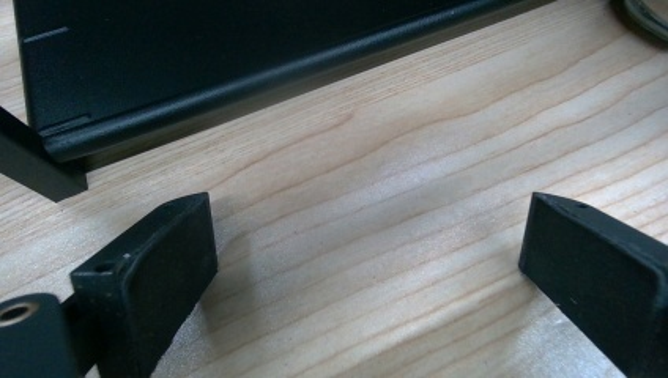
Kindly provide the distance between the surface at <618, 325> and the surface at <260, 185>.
106 mm
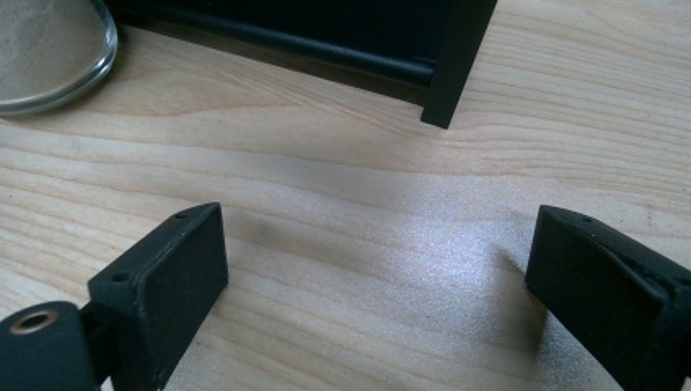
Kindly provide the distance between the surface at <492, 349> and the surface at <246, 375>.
87 mm
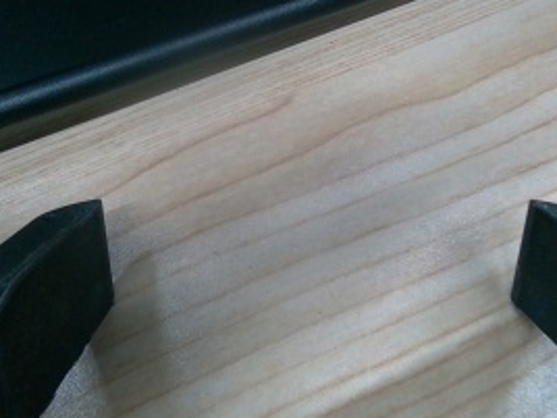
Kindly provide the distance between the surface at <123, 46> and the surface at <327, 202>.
73 mm
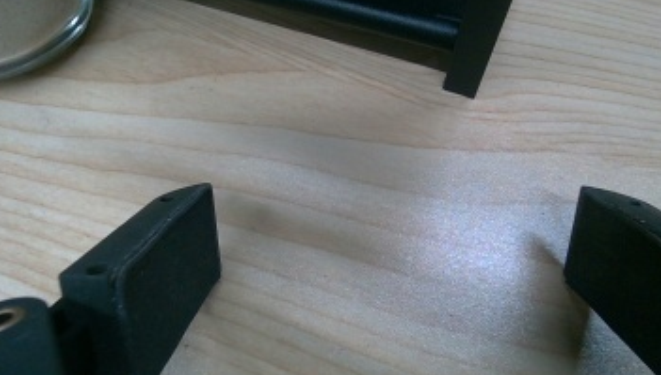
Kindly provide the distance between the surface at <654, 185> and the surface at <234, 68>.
174 mm
